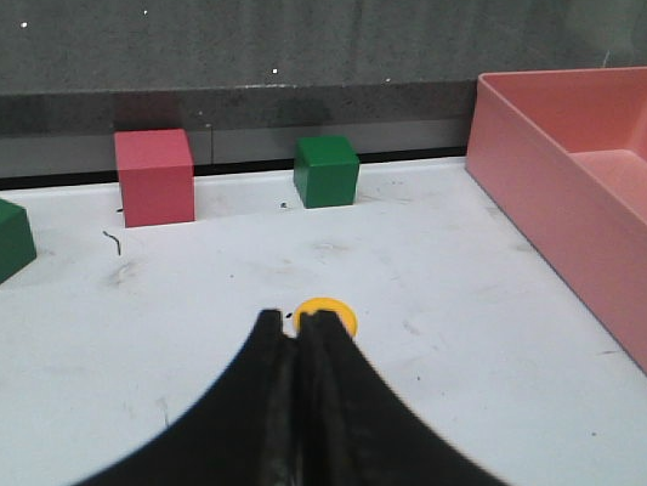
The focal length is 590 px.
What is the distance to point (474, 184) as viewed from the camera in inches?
24.17

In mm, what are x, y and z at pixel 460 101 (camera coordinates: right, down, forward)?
(139, -143, 603)

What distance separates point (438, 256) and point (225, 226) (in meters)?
0.19

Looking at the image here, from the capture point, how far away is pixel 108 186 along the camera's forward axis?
54.6 centimetres

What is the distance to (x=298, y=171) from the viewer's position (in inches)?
22.13

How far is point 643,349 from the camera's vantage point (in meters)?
0.44

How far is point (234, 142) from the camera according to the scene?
562mm

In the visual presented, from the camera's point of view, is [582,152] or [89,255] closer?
[89,255]

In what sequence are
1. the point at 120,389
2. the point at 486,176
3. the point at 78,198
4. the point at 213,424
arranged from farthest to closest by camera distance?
the point at 486,176 → the point at 78,198 → the point at 120,389 → the point at 213,424

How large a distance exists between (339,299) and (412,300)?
5.9 cm

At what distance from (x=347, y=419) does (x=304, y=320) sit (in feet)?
0.14

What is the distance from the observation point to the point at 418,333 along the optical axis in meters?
0.45

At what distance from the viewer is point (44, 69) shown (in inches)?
19.98

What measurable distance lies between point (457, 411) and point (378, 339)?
0.07m

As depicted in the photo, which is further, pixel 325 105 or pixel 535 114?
pixel 535 114

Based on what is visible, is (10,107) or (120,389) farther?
(10,107)

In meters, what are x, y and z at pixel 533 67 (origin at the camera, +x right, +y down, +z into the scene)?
(0.220, -0.184, 0.628)

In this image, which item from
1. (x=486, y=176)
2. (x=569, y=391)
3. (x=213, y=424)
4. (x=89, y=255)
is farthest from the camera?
(x=486, y=176)

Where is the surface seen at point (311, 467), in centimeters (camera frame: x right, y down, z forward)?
(-0.2, 3.4, 9.2)

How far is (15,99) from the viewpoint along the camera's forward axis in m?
0.47

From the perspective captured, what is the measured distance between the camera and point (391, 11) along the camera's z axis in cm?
72.2

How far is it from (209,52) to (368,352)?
0.33 metres

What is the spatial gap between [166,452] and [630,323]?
1.474 feet
